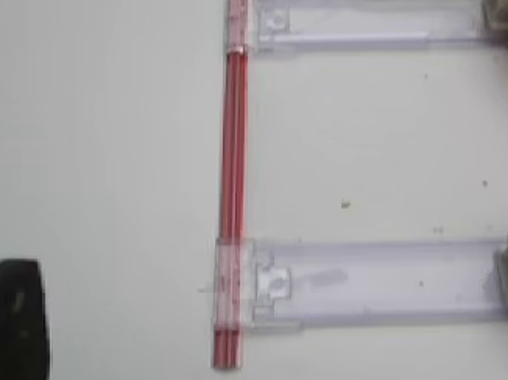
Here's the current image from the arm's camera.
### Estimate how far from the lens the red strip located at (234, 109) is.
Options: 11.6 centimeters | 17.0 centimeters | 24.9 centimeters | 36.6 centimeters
36.6 centimeters

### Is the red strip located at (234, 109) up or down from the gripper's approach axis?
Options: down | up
down

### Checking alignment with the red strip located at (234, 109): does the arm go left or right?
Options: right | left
left

